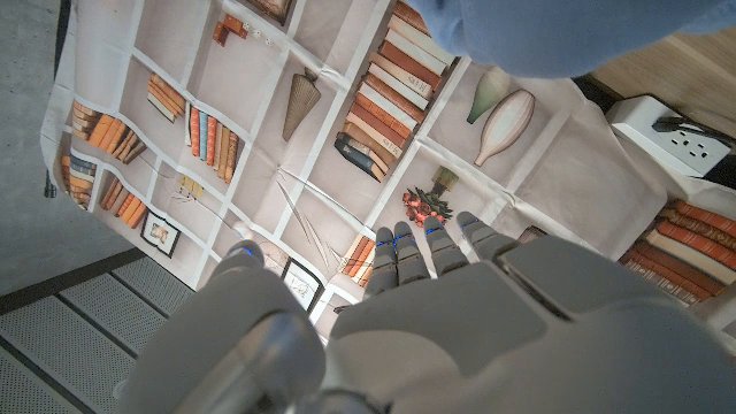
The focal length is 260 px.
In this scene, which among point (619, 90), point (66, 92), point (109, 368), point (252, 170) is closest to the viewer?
point (619, 90)

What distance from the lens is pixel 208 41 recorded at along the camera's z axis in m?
0.540

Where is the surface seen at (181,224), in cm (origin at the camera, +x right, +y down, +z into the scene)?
(-48.6, 2.4, 68.3)

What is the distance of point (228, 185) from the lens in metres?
0.621

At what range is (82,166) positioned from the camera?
0.704 meters

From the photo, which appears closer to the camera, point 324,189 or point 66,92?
point 324,189

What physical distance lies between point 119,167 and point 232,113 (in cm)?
40.3

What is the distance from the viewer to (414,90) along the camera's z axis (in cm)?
45.8

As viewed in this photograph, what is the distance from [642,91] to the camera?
15.24 inches

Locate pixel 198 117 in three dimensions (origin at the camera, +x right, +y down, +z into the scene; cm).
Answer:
(-38.1, -20.6, 59.1)

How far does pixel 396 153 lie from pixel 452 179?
4.55 inches

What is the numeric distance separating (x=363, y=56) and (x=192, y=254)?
0.635m

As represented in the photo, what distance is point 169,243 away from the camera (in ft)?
2.319

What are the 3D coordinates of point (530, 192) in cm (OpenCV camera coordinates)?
(30.0, -3.7, 46.0)

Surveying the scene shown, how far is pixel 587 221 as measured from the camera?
0.453 meters

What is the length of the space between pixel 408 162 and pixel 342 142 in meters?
0.140

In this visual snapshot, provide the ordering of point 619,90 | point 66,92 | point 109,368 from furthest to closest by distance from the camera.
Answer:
point 109,368 > point 66,92 > point 619,90

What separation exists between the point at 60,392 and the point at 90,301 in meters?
0.401

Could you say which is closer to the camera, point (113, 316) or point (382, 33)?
point (382, 33)

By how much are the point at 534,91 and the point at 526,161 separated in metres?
0.105

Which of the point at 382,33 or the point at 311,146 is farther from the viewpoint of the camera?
the point at 311,146

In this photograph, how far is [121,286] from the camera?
135.0 cm

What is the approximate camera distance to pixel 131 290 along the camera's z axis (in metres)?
1.362
